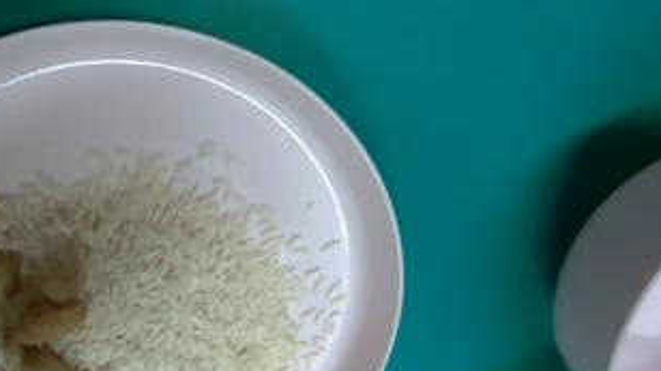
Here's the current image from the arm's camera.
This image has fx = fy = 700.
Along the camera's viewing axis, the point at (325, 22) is 224 mm out.
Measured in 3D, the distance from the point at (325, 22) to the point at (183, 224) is 78 mm.
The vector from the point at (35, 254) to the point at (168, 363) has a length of 56 mm.
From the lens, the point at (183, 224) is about 224 mm away.
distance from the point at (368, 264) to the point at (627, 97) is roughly 110 mm
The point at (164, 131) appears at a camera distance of 216 mm.
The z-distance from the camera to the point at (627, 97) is 263 mm.
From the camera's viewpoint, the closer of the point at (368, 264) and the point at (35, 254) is the point at (35, 254).
